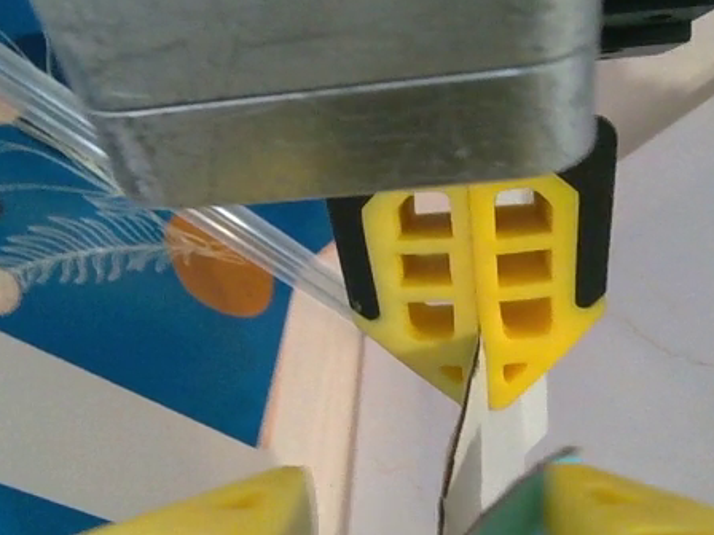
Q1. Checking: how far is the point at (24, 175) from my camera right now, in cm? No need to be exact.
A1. Estimated at 70 centimeters.

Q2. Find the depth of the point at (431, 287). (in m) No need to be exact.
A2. 0.12 meters.

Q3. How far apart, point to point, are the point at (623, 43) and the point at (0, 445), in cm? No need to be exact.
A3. Around 59 centimeters.

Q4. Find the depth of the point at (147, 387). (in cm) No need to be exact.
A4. The point at (147, 387) sits about 67 centimeters away.

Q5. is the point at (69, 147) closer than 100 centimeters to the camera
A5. Yes.

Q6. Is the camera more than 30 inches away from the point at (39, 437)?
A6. No.

